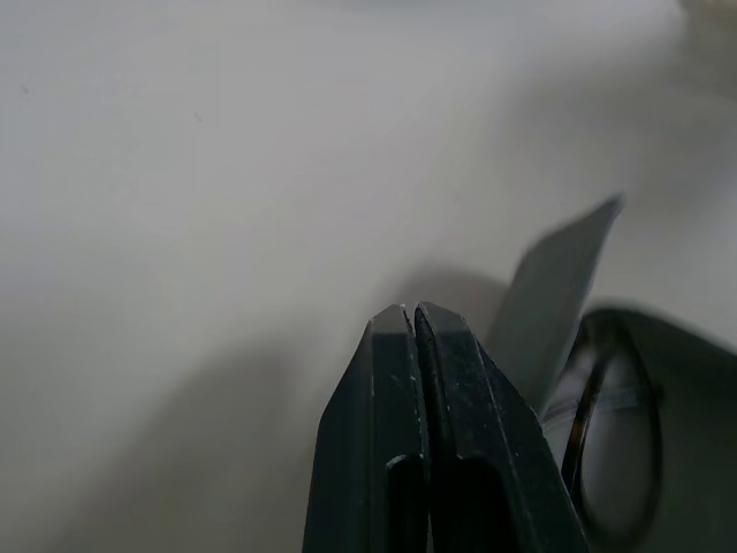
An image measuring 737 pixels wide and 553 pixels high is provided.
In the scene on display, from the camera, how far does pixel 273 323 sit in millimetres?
137

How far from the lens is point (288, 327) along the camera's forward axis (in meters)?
0.136

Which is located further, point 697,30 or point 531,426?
point 697,30

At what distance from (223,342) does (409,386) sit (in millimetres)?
81

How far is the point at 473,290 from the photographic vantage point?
148mm

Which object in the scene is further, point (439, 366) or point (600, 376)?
point (600, 376)

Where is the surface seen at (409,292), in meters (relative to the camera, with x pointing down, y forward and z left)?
(0.004, 0.147, -0.013)

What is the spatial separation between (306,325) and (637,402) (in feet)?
0.318

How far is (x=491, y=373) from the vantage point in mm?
70

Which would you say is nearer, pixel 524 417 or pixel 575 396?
pixel 524 417

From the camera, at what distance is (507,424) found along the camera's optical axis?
6.2 centimetres

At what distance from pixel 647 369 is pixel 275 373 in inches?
4.22

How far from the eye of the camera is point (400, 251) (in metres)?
0.154

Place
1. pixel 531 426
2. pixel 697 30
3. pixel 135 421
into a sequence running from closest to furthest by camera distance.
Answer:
1. pixel 531 426
2. pixel 135 421
3. pixel 697 30

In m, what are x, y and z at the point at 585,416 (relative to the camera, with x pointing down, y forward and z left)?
(0.037, 0.123, -0.059)

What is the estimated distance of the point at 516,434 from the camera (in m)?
0.061

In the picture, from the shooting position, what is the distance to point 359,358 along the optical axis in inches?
2.96

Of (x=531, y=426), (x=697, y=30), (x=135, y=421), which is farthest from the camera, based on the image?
(x=697, y=30)

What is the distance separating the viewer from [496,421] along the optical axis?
0.204ft

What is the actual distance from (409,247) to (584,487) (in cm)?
8.6

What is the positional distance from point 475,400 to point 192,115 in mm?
155

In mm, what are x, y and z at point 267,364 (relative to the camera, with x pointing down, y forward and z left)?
(24, 130, 29)
